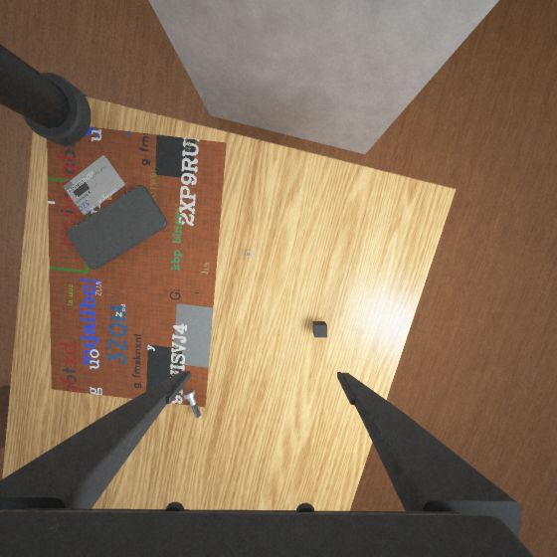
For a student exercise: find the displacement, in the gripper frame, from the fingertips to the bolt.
Left by 14.0 centimeters, down by 17.0 centimeters, forward by 22.3 centimeters.
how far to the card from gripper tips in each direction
Left by 28.5 centimeters, up by 19.4 centimeters, forward by 22.1 centimeters.
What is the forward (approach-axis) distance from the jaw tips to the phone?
21.6 centimeters.
